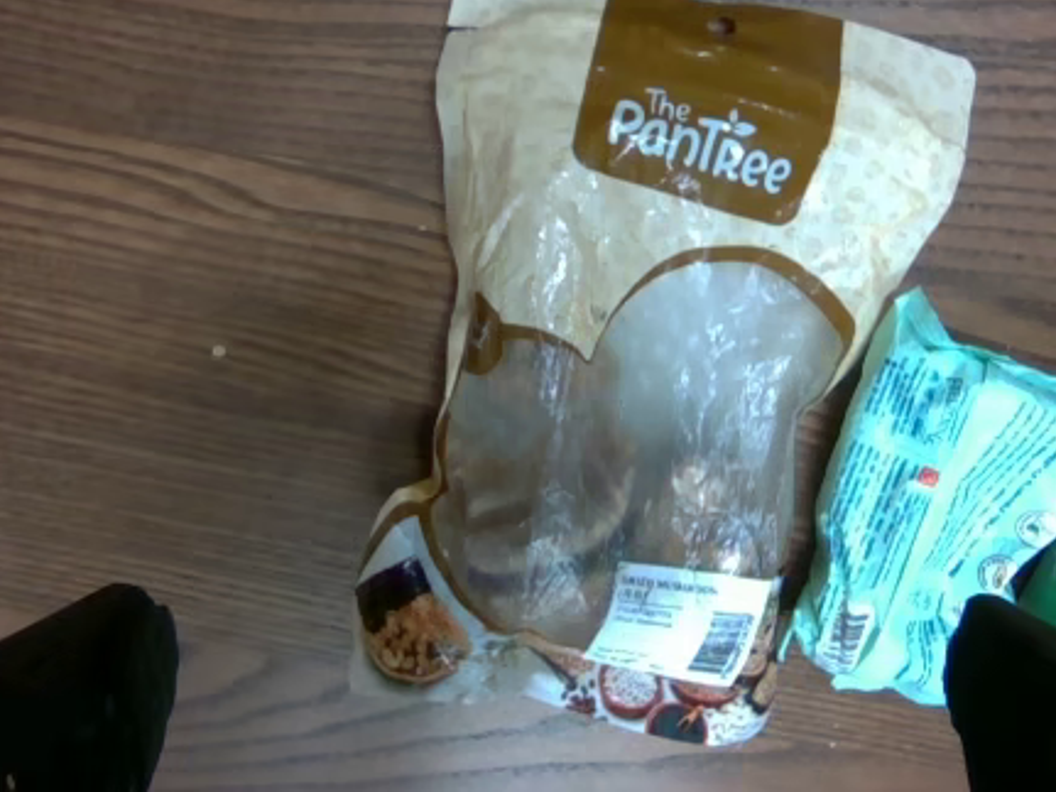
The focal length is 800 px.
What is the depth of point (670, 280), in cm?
22.5
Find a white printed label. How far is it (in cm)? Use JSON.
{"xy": [684, 616], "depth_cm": 22.9}
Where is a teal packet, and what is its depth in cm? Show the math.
Pixel: (978, 445)
Edge pixels: (851, 687), (1016, 361)
Span in the image = √((1016 - 851)² + (687 - 361)²) = 365 px
Real span ≈ 11.1 cm
Distance from the camera = focal length · real span / span in the image = 800 · 11.1 / 365 = 24.3 cm
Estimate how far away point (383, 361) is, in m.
0.253
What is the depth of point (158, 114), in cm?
24.0
